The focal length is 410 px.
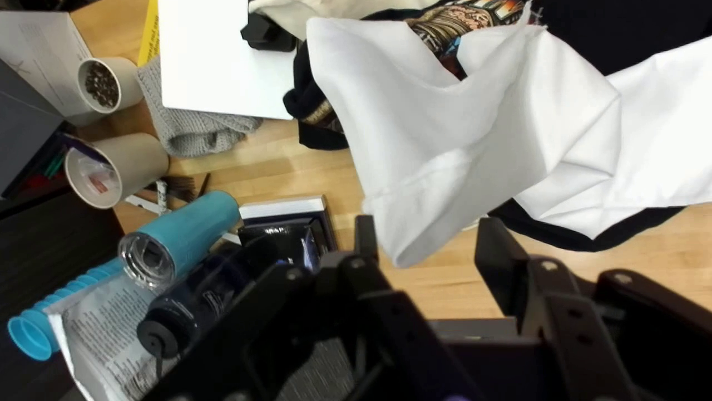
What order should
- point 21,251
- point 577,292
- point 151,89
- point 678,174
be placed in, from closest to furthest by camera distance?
point 577,292, point 678,174, point 151,89, point 21,251

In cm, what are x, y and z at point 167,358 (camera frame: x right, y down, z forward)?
(-24.8, 20.6, 53.3)

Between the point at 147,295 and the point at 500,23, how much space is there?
58.5 centimetres

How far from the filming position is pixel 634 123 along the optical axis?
410 millimetres

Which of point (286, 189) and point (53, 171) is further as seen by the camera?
point (53, 171)

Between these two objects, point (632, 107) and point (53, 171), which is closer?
point (632, 107)

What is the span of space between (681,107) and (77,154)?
2.431ft

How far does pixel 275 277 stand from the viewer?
0.371 ft

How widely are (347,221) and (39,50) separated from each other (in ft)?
1.624

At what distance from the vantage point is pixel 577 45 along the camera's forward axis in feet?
1.370

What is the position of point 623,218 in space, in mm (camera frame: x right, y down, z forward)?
(287, 19, 440)

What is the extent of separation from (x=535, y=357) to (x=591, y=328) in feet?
0.045

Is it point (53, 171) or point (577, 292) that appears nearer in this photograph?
point (577, 292)

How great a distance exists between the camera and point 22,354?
2.537 feet

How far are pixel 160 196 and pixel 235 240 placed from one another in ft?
0.480

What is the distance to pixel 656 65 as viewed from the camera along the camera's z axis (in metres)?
0.399

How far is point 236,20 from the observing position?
52.6 cm

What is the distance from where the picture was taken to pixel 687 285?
0.523 m

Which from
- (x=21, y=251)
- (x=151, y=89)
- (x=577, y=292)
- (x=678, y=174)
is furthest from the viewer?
(x=21, y=251)

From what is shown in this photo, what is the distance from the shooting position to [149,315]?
52.9 centimetres

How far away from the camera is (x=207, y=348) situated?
0.087 metres

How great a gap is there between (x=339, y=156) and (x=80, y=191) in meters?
0.383

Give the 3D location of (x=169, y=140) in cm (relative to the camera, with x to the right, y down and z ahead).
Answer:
(-27.3, -8.7, 59.7)
